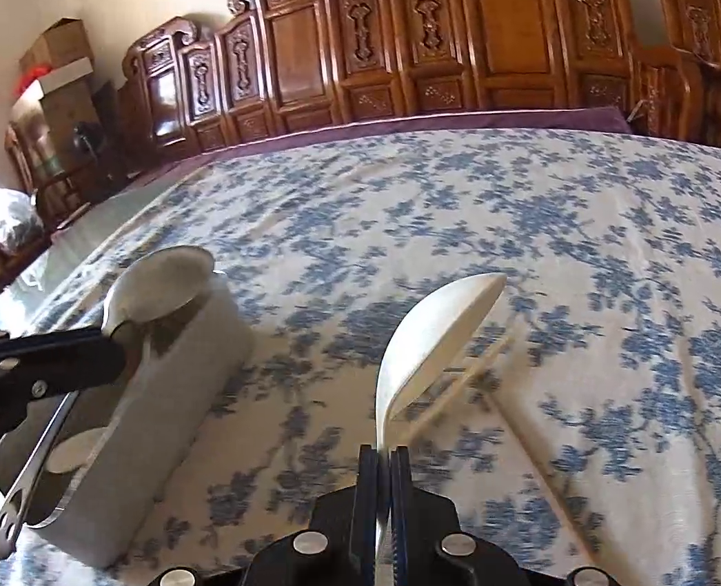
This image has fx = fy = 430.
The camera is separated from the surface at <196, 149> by 1641 mm.
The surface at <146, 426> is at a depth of 205 mm.
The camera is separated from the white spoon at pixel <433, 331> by 126 mm.
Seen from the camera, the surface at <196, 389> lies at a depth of 243 mm.
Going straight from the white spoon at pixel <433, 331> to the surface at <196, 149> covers 1791 mm.
